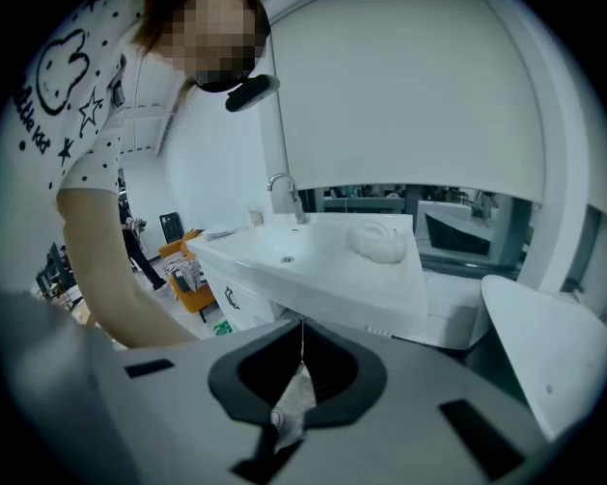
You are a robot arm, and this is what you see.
[request] I want to know how far pixel x=318, y=162 is from the camera.
A. 389.9 centimeters B. 178.0 centimeters C. 81.3 centimeters D. 37.1 centimeters
[reply] C
[request] What is the distance between the camera and pixel x=402, y=201?
A. 106.3 centimeters B. 187.0 centimeters
[reply] A
[request] Let me check the distance from pixel x=186, y=254 to pixel x=318, y=162.
A. 199.7 centimeters B. 101.7 centimeters
[reply] A
